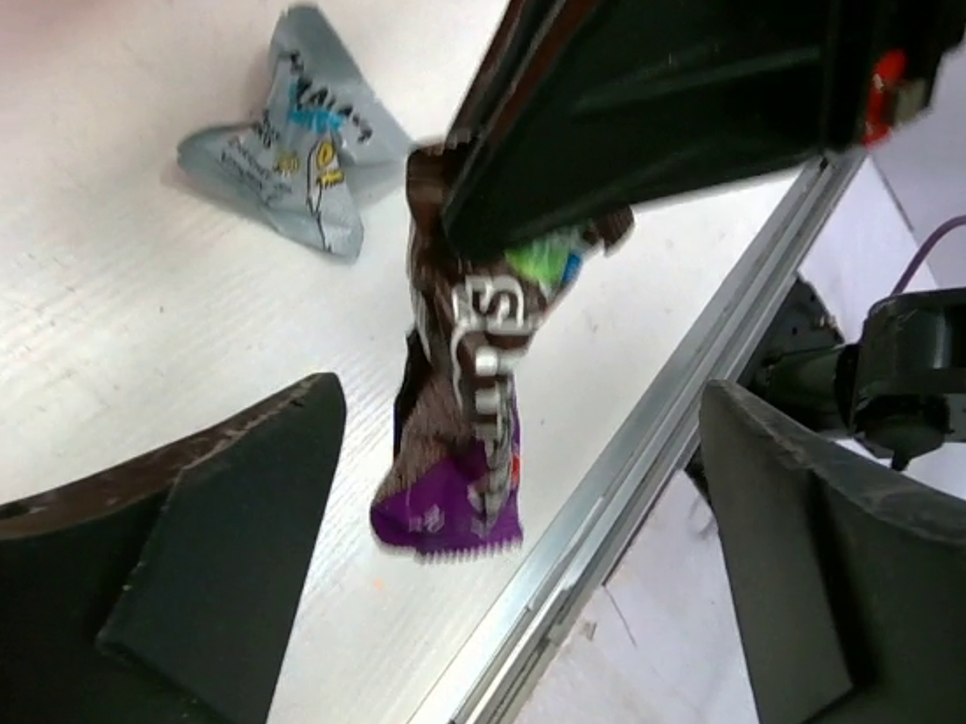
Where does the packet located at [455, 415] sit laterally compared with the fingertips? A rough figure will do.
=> left by 14 mm
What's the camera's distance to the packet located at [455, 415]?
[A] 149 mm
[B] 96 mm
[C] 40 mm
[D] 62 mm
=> A
